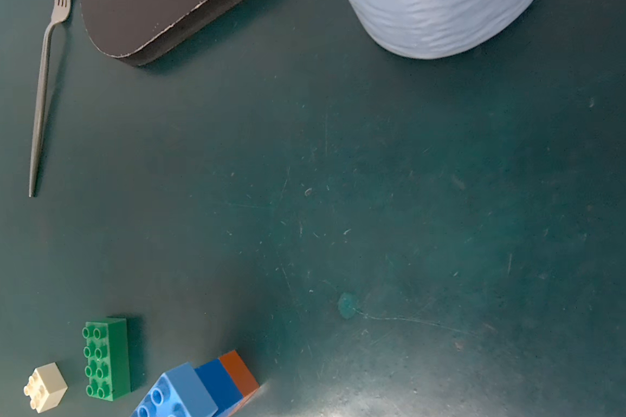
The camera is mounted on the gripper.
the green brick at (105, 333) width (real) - 1.5 inches
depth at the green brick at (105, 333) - 12.7 inches
